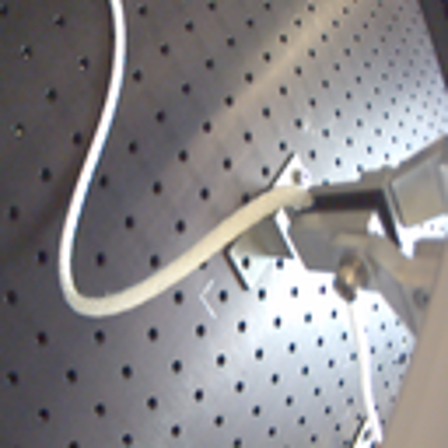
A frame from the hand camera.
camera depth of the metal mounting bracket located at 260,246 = 0.265 m
